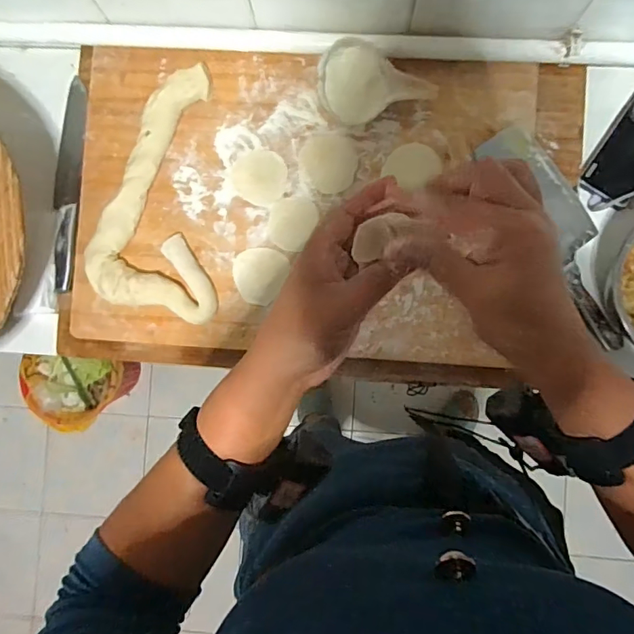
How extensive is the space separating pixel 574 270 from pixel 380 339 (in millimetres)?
258

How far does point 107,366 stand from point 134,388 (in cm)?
24.1

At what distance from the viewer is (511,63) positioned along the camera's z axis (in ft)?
1.994

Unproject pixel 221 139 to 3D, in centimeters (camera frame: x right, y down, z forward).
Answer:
(-12.7, -23.4, 64.2)

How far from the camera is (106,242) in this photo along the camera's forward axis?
62.4 centimetres

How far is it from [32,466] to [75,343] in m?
0.946

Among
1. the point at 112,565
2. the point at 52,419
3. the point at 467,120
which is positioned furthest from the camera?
the point at 52,419

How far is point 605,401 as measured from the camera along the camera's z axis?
0.879 feet

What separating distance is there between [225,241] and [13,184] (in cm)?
24.8

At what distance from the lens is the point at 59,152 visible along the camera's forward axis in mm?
672

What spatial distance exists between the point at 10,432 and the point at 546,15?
156.5 cm

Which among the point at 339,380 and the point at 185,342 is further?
the point at 339,380

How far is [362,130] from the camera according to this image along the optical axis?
626 mm

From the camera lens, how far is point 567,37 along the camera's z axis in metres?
0.584

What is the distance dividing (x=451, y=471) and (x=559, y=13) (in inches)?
20.89

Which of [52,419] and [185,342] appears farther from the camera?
[52,419]

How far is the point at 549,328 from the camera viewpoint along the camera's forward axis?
0.873 ft

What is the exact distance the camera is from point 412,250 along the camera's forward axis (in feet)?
0.908

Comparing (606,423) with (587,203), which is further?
(587,203)

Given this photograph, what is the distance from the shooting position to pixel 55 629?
0.291 metres

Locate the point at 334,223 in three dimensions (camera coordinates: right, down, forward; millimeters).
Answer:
(11, -59, 308)

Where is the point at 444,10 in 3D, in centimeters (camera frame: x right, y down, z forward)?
(15.0, -35.9, 56.9)

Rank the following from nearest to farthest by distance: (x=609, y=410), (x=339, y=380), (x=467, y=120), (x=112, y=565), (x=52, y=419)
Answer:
(x=609, y=410), (x=112, y=565), (x=467, y=120), (x=52, y=419), (x=339, y=380)
